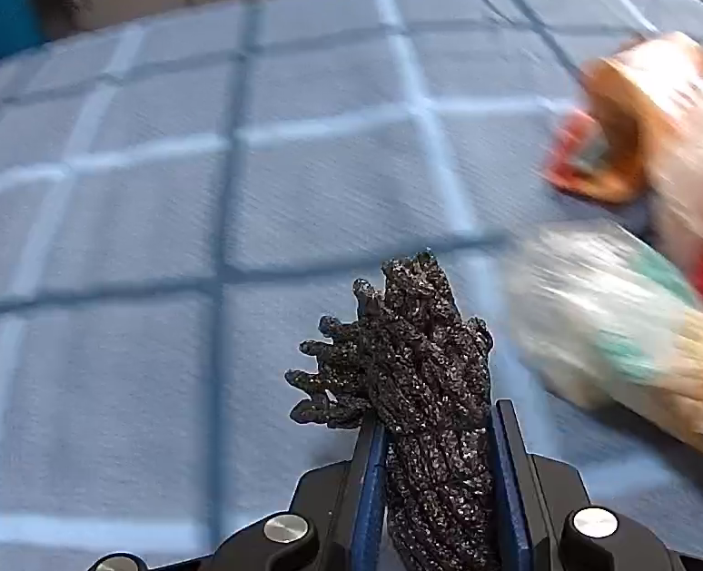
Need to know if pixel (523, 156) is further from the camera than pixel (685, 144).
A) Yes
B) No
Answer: A
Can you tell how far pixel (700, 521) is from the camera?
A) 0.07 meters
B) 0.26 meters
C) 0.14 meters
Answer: C
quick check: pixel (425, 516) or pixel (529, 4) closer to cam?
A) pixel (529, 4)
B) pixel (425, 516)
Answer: B
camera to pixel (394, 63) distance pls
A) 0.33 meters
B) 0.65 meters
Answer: A
